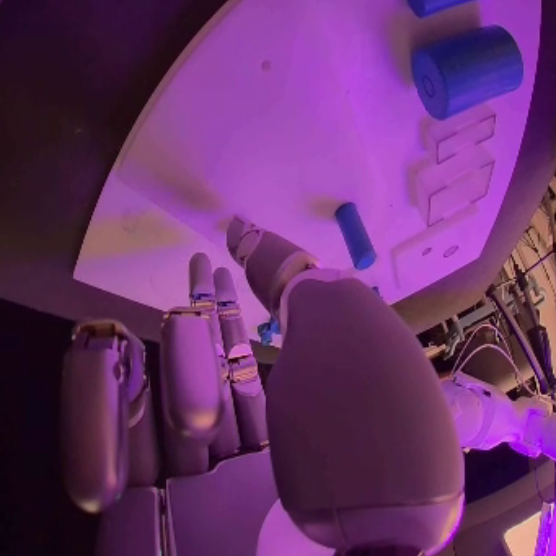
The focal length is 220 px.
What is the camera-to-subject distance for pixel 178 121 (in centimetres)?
10.0

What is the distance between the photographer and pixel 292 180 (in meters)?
0.145

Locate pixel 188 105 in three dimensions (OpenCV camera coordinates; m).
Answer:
(-0.044, -0.071, 0.096)

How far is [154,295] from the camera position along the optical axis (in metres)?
0.205

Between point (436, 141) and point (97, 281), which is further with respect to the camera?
point (97, 281)

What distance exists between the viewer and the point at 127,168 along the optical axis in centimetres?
10.9

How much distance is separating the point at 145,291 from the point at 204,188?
118mm

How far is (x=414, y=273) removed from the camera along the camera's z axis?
27.4cm

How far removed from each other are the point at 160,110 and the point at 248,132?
0.048m

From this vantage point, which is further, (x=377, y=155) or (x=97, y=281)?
(x=97, y=281)

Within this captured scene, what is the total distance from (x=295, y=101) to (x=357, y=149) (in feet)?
0.165

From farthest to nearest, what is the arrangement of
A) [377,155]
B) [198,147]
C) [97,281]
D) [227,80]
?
[97,281]
[377,155]
[198,147]
[227,80]

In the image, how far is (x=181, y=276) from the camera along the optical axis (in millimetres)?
194

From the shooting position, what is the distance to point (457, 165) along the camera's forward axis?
134 millimetres

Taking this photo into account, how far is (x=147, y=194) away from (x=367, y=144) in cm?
14.3

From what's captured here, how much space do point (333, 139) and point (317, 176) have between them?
25 mm

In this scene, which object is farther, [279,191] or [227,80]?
[279,191]

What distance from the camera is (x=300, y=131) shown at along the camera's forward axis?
0.395 ft

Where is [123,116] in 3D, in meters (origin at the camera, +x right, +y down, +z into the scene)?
(-0.080, -0.072, 0.091)

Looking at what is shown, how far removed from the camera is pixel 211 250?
17.8 centimetres

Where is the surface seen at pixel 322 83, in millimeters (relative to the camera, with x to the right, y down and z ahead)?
(23, -83, 101)

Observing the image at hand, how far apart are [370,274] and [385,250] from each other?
0.115ft

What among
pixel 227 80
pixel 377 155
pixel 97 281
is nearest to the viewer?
pixel 227 80
